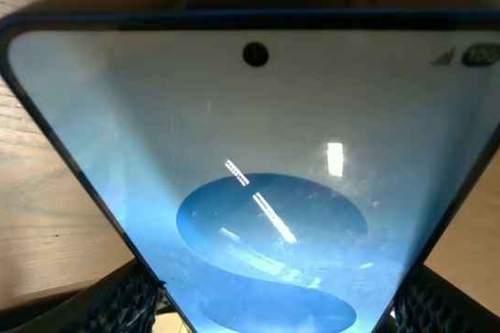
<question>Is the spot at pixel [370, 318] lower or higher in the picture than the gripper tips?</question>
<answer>lower</answer>
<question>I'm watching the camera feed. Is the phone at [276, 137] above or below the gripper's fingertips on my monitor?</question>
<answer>above</answer>
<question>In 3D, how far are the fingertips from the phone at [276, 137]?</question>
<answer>approximately 5.4 centimetres</answer>
